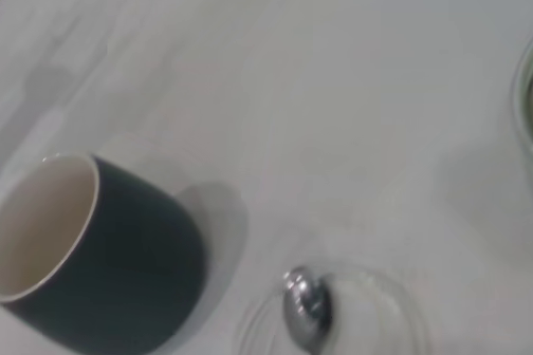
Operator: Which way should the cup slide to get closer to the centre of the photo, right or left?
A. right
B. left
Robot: A. right
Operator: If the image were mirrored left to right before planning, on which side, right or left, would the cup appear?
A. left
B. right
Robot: B. right
